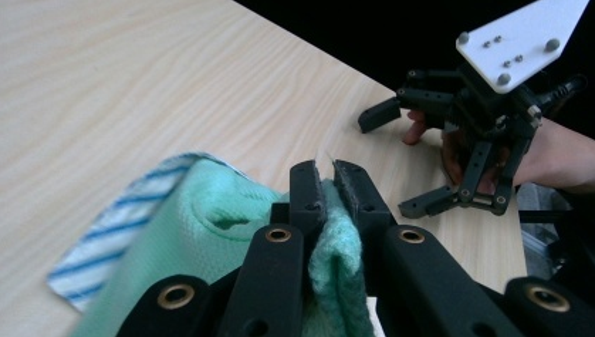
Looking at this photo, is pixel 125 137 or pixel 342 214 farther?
pixel 125 137

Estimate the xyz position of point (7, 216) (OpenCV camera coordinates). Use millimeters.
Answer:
(-150, 25, 159)

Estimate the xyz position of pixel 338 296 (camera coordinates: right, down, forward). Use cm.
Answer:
(1.0, 3.1, 7.4)

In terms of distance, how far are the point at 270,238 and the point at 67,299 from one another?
13.4 centimetres

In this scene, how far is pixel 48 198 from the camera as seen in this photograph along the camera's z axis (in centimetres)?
17.1

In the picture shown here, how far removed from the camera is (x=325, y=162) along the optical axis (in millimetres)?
261

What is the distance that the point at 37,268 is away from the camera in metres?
0.15

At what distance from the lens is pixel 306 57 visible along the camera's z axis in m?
0.36

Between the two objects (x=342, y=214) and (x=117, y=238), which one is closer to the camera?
(x=342, y=214)

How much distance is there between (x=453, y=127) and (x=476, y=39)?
113mm

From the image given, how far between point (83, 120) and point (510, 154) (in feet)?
1.00

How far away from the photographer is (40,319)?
0.454 feet

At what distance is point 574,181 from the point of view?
257 mm

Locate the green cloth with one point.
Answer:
[210,225]

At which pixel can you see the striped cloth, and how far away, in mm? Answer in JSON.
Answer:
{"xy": [104, 253], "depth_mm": 162}

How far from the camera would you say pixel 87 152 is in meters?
0.20

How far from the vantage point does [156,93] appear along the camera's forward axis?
24.7cm

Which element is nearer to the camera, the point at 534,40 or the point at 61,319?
the point at 61,319

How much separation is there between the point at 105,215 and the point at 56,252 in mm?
28
